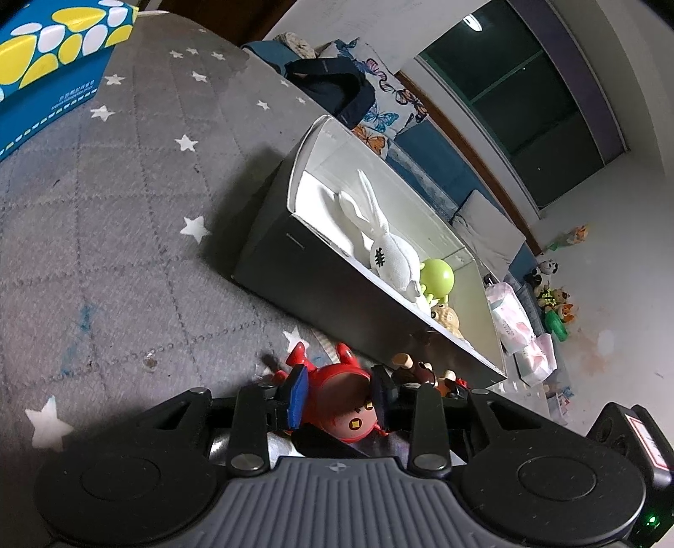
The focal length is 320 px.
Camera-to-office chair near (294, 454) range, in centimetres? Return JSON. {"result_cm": null}
Find a white rabbit. Give the pixel, then the depth in centimetres. Return JSON. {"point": [383, 249], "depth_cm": 29.2}
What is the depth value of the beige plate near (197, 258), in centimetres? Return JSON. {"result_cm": null}
Point to a tan toy, then give the depth in centimetres. Return JSON. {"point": [447, 316], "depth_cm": 32.2}
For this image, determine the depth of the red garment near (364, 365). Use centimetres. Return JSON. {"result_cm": null}
Give the pixel coordinates of the round red toy. Return JSON. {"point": [343, 403]}
